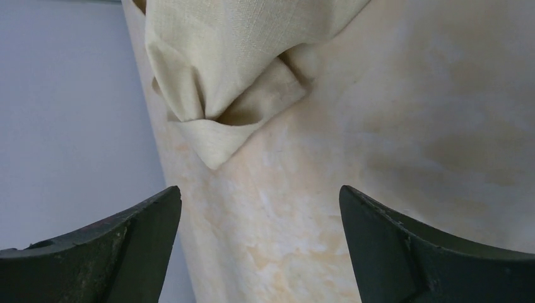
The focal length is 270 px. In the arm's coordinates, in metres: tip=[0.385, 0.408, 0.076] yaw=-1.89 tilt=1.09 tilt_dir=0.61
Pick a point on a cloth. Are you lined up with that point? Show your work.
Cloth: at (225, 82)
Going straight down, the gripper lands at: (328, 171)
Gap right in the image ≈ -0.074 m
Gap up in the image ≈ 0.053 m
Image right, in the arm's axes = (cos(yaw), sin(yaw)) = (cos(-1.89), sin(-1.89)) = (-0.314, -0.949)
Image up, in the arm's axes = (-sin(yaw), cos(yaw)) = (0.949, -0.314)
Move = gap right · image right + gap up · image up = -0.074 · (-0.314, -0.949) + 0.053 · (0.949, -0.314) = (0.074, 0.054) m
Target = tip + move = (0.385, 0.408) + (0.074, 0.054) = (0.459, 0.462) m
Length of the move = √(0.074² + 0.054²) = 0.092 m
Lined up (within 0.02 m)? 0.092 ≥ 0.02, so no
